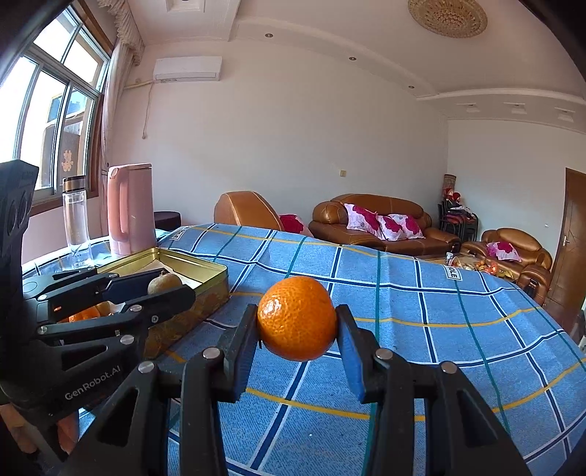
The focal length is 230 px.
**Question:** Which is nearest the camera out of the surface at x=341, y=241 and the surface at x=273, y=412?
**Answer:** Pretty sure it's the surface at x=273, y=412.

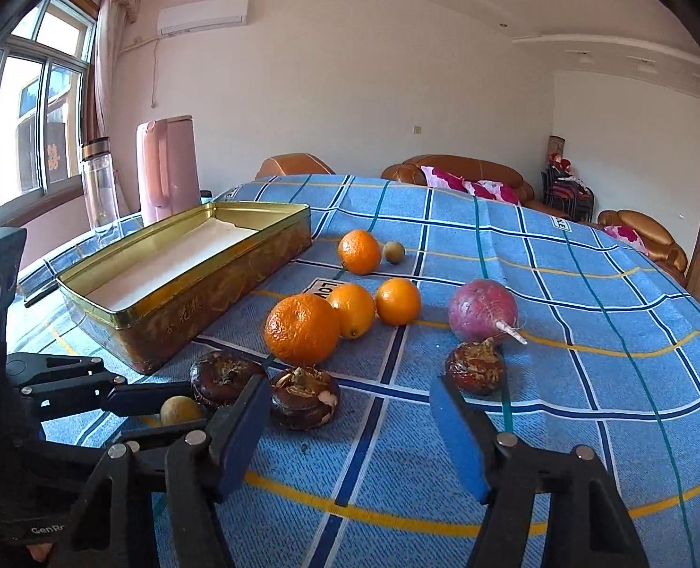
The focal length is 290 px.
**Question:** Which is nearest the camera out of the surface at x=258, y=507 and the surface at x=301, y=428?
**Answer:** Pretty sure it's the surface at x=258, y=507.

